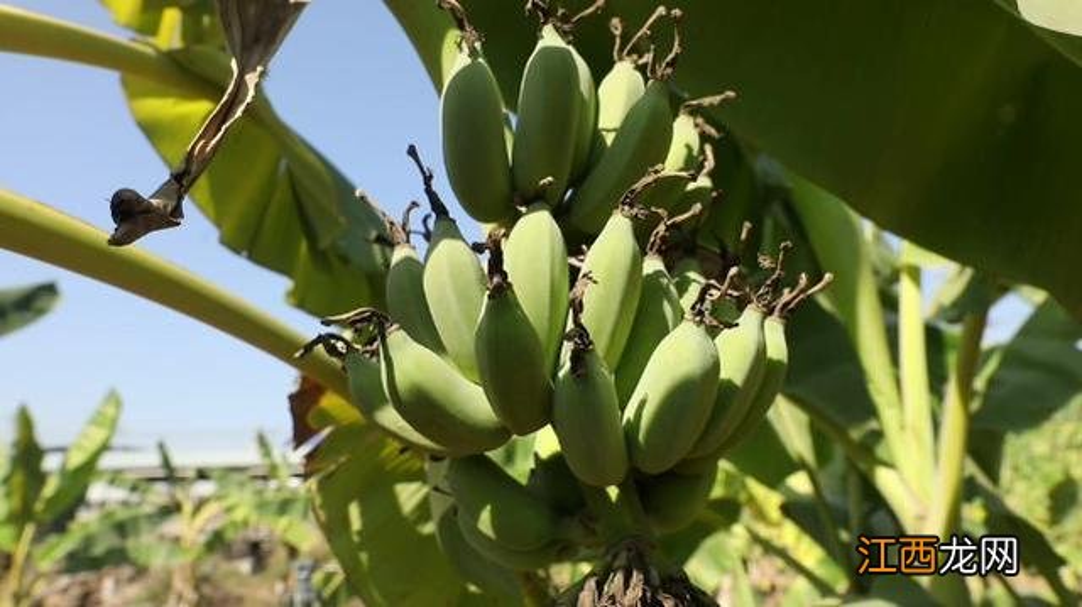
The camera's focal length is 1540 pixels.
- The banana stem near (915, 371) — depth?
- About 2.20 m.
